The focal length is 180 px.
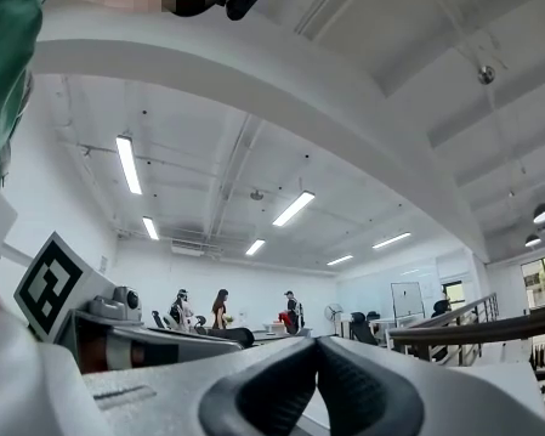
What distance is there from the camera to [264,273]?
19.111ft

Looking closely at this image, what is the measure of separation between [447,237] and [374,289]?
8.907 ft

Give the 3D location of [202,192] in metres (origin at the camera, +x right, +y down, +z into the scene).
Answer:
(-1.455, -0.537, 3.846)

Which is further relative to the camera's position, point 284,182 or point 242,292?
point 242,292

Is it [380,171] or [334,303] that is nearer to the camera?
[380,171]

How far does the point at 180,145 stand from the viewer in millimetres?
2828

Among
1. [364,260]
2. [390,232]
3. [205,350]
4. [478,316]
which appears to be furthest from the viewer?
[364,260]

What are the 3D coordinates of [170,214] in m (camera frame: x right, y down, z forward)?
(-2.576, -0.141, 4.568)

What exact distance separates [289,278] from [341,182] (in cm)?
376.6

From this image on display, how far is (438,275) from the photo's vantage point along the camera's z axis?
345.6 centimetres

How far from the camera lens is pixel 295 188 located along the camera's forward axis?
3754 millimetres

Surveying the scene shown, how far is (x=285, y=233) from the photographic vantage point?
16.790ft

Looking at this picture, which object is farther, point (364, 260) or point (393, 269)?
point (364, 260)

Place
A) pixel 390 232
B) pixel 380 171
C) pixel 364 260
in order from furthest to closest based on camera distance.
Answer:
1. pixel 364 260
2. pixel 390 232
3. pixel 380 171

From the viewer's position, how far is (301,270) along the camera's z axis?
19.789 ft

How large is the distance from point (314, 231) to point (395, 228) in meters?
2.322

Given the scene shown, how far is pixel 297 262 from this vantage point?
593.9cm

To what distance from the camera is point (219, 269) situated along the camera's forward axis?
5616mm

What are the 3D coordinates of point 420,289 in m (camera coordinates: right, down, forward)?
(4.075, 1.936, 3.734)

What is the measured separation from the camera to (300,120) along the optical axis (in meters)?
1.041

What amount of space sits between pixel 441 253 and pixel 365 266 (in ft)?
7.835

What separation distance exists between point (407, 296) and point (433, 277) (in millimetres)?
980

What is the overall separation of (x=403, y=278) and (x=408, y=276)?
0.533 feet
